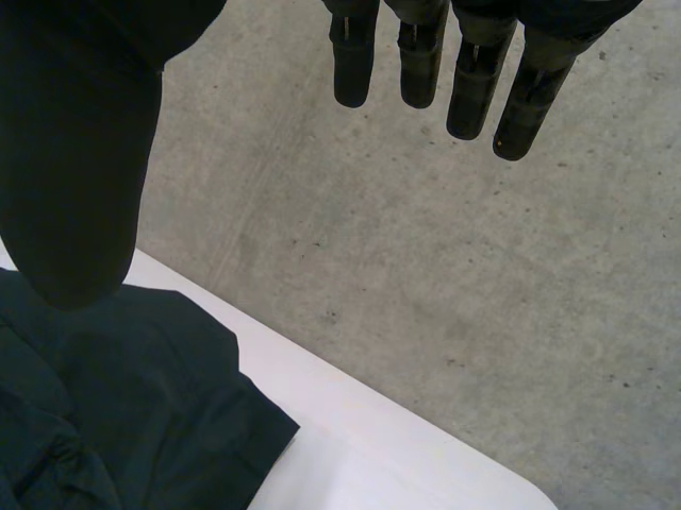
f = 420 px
From this vantage point, how far off is the point at x=265, y=69 (centimetres)?
Answer:
66.8 cm.
If I'm looking through this camera, how far away is the point at x=377, y=275 (centimetres)?
Answer:
67.2 cm.
is the camera less than 150 cm away from the point at x=501, y=443
Answer:
Yes.
I want to know how far the point at x=333, y=299 is from the camera. (in centimetres)
Answer:
69.2 cm.
Camera-to-point at x=581, y=372 range (centimetres)?
Answer:
62.5 cm.
From the viewpoint of this shot, is the point at x=458, y=157 under 50 cm away?
Answer:
No.
The point at x=568, y=91: more than 110 cm from the lens or not?
Answer:
No.
